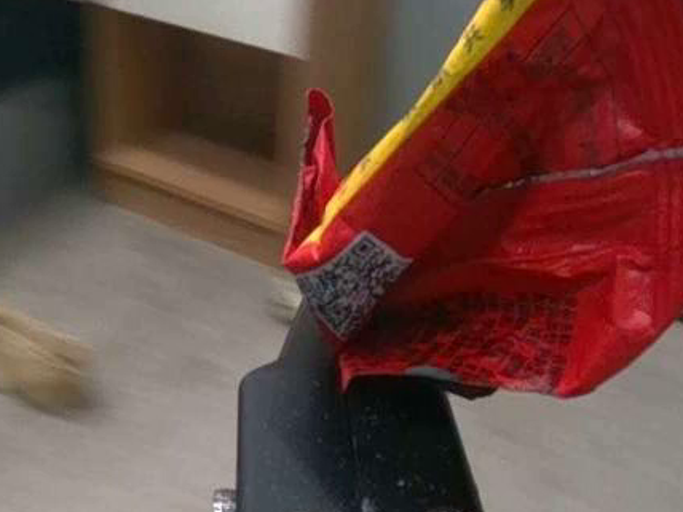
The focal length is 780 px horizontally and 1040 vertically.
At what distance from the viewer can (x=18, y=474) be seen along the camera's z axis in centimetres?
86.0

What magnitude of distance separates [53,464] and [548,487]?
23.62 inches

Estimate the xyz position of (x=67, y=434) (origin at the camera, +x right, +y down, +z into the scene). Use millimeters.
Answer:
(-336, 164, 916)

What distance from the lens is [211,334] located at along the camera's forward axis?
1.112m

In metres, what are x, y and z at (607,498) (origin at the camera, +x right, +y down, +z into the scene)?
(0.324, 0.224, 0.974)

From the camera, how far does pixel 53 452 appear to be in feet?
2.908

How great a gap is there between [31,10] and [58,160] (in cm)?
18.8

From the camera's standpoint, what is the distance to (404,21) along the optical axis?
1443 millimetres

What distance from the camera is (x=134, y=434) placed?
933 mm

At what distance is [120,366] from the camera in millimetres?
1027

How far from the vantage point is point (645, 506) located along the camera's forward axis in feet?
3.196

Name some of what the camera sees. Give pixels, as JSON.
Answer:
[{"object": "red wrapper", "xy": [522, 236]}]

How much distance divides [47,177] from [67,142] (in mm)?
58

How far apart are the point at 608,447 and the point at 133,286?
70.4cm

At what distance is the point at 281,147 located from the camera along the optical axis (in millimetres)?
1445
